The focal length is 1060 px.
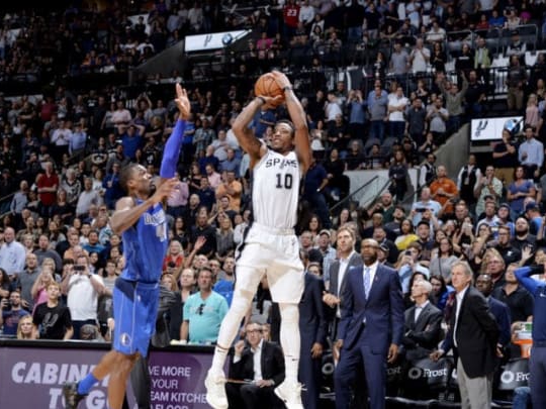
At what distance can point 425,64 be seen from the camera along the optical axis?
70.9 ft

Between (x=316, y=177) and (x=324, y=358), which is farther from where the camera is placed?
(x=316, y=177)

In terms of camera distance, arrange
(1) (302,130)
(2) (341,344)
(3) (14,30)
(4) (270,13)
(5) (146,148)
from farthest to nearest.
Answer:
(3) (14,30) → (4) (270,13) → (5) (146,148) → (2) (341,344) → (1) (302,130)

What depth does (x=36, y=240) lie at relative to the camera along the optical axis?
1973cm

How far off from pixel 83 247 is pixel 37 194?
16.1 feet

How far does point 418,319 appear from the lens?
12266mm

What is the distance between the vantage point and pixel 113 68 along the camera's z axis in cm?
2815

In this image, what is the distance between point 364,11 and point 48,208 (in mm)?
8553

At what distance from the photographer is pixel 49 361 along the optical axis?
11.8 metres

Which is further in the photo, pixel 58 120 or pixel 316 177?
pixel 58 120

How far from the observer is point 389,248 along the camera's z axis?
15.1 metres

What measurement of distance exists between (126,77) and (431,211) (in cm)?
1342

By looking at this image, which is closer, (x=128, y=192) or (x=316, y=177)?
(x=128, y=192)

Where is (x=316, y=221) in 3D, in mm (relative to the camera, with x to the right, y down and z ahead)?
(690, 270, 16628)

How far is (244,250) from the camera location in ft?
28.5

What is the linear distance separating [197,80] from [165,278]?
35.7ft

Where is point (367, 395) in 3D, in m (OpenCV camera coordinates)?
(1.03, 2.08, 11.54)

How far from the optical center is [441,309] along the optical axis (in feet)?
43.0

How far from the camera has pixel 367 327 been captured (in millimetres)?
11177

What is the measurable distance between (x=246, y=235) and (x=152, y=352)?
3383mm

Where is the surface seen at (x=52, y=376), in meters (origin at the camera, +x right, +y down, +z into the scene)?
(-2.46, 1.91, 11.79)

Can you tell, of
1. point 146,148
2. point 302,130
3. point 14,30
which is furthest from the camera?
point 14,30

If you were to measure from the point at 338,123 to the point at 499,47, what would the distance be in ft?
13.0
